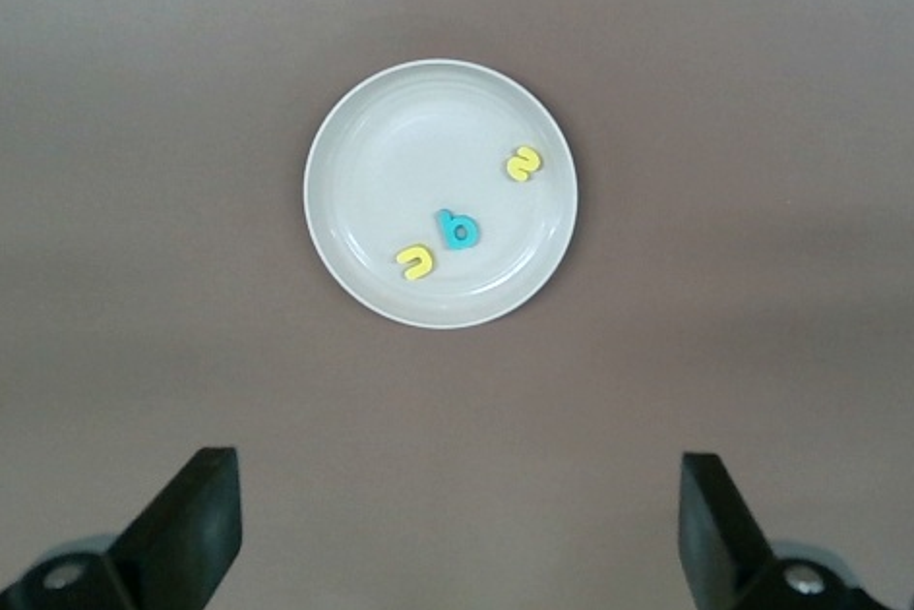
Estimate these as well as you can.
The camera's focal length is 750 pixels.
<question>Is the plate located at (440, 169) right of the gripper or left of it?</question>
<answer>left</answer>
<question>How far forward until the jaws are level with the plate in inches?</question>
<answer>15.8 inches</answer>
